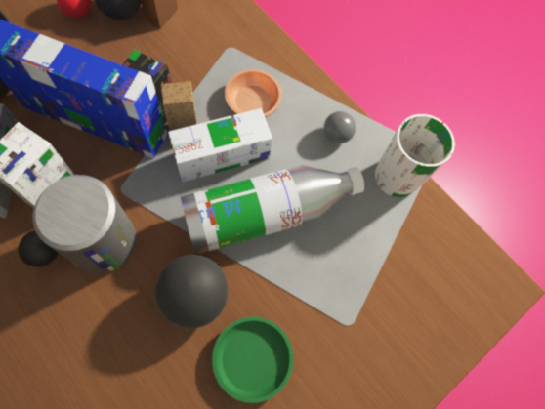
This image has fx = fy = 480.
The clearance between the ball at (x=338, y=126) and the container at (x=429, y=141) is 42 mm.
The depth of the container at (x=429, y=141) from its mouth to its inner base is 89 mm.
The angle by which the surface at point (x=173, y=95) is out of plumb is 90 deg.
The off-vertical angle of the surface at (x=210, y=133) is 90 deg.
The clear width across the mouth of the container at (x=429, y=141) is 57 mm.
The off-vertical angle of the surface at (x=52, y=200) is 90 deg.
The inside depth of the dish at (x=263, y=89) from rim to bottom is 17 mm.
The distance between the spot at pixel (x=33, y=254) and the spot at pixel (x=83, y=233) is 103 mm.
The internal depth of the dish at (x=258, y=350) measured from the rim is 11 mm.
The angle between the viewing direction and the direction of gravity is 20 deg.
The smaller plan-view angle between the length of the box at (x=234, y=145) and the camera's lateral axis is 18 deg.
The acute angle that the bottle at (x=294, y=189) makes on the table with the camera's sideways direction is 17 deg.
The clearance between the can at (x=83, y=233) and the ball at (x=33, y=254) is 6 mm.
